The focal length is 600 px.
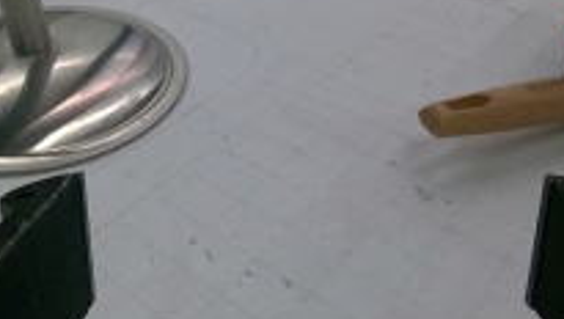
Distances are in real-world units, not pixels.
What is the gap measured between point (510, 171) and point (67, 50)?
221mm

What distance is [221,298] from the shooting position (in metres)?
0.20

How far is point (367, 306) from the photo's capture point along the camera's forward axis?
8.10 inches

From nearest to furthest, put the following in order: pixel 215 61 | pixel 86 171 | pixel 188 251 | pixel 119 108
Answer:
1. pixel 188 251
2. pixel 86 171
3. pixel 119 108
4. pixel 215 61

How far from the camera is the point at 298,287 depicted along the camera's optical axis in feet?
0.69

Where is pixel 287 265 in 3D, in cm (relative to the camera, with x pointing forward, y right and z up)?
(21.7, 0.2, -3.9)

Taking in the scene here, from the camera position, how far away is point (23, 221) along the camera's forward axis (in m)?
0.08

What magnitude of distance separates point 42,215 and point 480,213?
0.640ft

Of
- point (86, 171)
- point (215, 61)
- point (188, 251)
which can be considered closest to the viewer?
point (188, 251)

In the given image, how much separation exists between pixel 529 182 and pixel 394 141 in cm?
5.9

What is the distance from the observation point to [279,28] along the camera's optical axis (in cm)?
35.1

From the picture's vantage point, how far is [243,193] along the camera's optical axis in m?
0.24

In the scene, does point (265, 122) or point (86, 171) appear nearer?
point (86, 171)

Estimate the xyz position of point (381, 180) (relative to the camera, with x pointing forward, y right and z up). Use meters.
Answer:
(0.255, 0.042, -0.009)

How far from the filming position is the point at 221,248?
221 mm

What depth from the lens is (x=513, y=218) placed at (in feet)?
0.80

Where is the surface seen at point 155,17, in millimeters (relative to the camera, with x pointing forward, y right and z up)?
(356, -76, 84)

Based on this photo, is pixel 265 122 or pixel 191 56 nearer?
pixel 265 122

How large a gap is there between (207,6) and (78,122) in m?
0.14

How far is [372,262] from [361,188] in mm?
40

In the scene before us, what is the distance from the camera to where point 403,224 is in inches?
9.30

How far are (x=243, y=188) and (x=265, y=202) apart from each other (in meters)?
0.01

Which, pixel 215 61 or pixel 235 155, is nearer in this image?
pixel 235 155
